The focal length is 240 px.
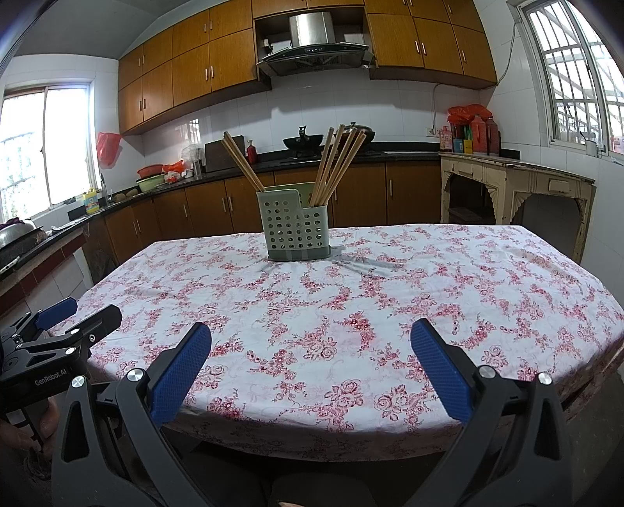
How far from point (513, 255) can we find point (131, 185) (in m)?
3.004

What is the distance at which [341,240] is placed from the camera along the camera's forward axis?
1.834 feet

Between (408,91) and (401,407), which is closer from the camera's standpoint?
(401,407)

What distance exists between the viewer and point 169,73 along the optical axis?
143.1 cm

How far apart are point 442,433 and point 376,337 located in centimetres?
14.3

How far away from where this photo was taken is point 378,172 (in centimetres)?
150.1

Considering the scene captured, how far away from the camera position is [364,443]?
0.166 m

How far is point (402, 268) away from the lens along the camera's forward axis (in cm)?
40.8

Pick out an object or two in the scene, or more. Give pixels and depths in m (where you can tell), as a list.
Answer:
- grey-green perforated utensil holder (297, 226): 0.453 m
- old cream side table (515, 187)

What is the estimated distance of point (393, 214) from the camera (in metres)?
1.611

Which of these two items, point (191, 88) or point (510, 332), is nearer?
point (510, 332)

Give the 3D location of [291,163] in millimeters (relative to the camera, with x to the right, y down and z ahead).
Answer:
(-141, -615, 1569)

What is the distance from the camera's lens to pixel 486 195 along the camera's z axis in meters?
1.406

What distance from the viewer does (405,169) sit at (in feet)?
4.811

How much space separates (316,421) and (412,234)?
1.593ft

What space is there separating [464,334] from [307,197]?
380 mm

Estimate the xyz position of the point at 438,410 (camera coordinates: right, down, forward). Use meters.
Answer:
(0.117, 0.145, 0.163)

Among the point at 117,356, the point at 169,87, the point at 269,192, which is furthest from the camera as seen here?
the point at 169,87
